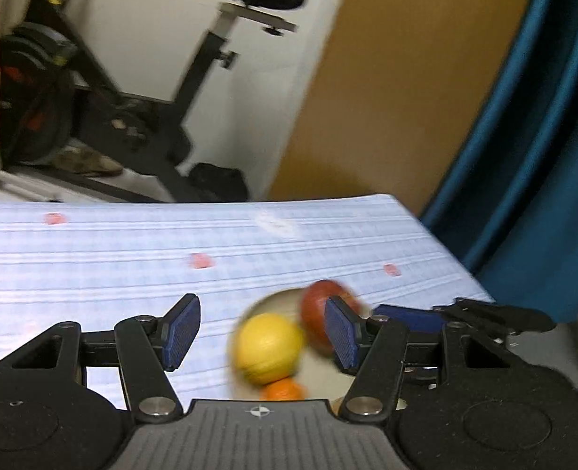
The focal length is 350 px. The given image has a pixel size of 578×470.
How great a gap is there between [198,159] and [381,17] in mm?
947

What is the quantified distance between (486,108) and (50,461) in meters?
0.699

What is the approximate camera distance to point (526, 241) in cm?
50.1

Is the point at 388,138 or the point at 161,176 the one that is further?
the point at 161,176

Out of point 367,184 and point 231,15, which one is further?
point 231,15

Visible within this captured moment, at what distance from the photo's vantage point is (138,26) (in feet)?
3.161

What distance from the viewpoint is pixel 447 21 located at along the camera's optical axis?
18.16 inches

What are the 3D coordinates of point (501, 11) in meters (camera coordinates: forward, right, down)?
(0.437, 0.381, -0.379)

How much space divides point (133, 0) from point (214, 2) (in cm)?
28.6

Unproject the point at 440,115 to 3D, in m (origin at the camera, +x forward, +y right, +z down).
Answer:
(0.566, 0.276, -0.210)

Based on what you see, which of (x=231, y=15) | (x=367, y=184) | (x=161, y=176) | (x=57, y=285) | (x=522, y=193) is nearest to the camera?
(x=57, y=285)

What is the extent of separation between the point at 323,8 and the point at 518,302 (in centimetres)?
101.9

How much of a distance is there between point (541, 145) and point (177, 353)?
62.5 cm

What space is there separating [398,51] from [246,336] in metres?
0.498

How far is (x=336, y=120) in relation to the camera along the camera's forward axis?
1.905 ft

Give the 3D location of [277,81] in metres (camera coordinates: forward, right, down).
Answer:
(1.135, -0.033, -0.528)

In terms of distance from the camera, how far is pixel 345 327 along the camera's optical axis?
11.6cm

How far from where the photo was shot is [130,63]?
3.415 ft

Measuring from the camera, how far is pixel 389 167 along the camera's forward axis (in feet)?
2.079

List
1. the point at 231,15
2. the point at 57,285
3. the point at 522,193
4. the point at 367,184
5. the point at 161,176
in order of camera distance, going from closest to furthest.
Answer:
the point at 57,285 → the point at 522,193 → the point at 367,184 → the point at 231,15 → the point at 161,176

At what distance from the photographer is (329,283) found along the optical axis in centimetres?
29.7

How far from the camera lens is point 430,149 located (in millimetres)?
608

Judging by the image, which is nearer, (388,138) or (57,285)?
(57,285)
